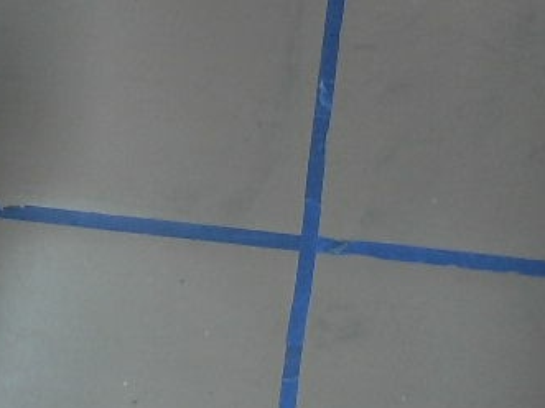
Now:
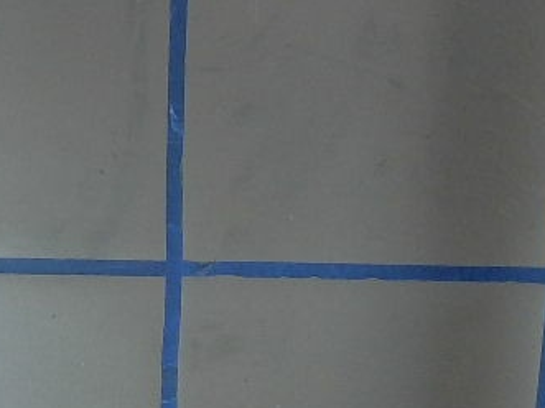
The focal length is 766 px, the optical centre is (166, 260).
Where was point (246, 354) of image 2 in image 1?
[374, 339]
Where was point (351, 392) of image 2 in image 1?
[481, 390]
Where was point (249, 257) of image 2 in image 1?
[386, 239]
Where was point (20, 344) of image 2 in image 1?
[145, 307]
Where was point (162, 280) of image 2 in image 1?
[295, 254]
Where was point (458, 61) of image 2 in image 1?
out of view
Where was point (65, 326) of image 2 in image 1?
[192, 293]
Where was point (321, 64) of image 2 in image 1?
[478, 50]
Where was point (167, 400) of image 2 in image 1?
[288, 379]
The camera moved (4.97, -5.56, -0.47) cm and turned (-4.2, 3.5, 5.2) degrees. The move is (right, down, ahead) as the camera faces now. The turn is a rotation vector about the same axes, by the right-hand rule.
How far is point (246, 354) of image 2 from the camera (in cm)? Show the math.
Same point in image 1: (374, 339)
Lens distortion: small
Corrected for the turn = (374, 339) rotated by (4.2, -3.5, -5.2) degrees = (327, 265)
Parallax in y = 265 - 354 = -89 px
Pixels from centre = 265 - 260 = 5 px
Depth = (focal length * move down - pixels from centre * move ahead) / parallax = (766 * (-5.56) - 5 * (-0.47)) / (-89) = (-4258.96 - (-2.35)) / (-89) = -4256.61 / (-89) = 47.8 cm
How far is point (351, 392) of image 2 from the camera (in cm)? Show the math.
Same point in image 1: (481, 390)
Lens distortion: small
Corrected for the turn = (481, 390) rotated by (4.2, -3.5, -5.2) degrees = (433, 305)
Parallax in y = 305 - 392 = -87 px
Pixels from centre = 305 - 260 = 45 px
Depth = (focal length * move down - pixels from centre * move ahead) / parallax = (766 * (-5.56) - 45 * (-0.47)) / (-87) = (-4258.96 - (-21.15)) / (-87) = -4237.81 / (-87) = 48.7 cm
